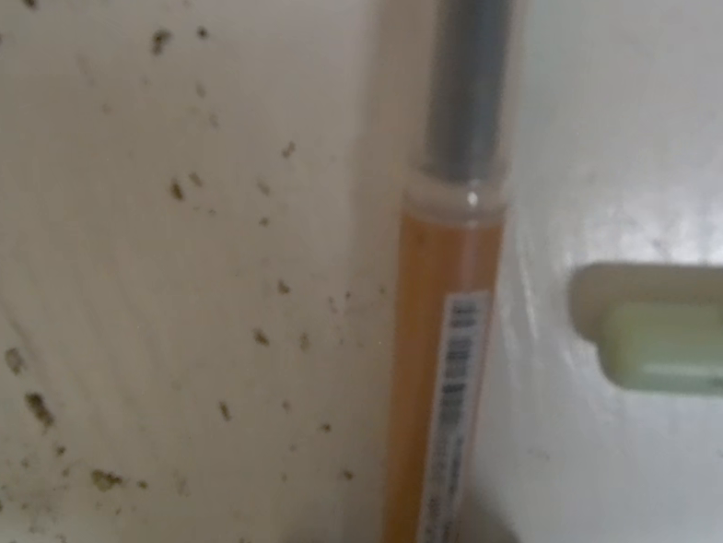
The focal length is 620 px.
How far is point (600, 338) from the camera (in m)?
0.078
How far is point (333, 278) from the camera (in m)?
0.079
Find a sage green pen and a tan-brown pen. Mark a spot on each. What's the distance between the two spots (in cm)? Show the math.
Sage green pen: pixel (675, 348), depth ≈ 7.2 cm
Tan-brown pen: pixel (454, 203), depth ≈ 6.6 cm
Offset in the image plane ≈ 3.1 cm
Depth offset = 7.2 − 6.6 = 0.6 cm
Distance = √(offset in the image plane² + depth offset²) = √(3.1² + 0.6²) = 3.2 cm
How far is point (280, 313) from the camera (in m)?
0.081
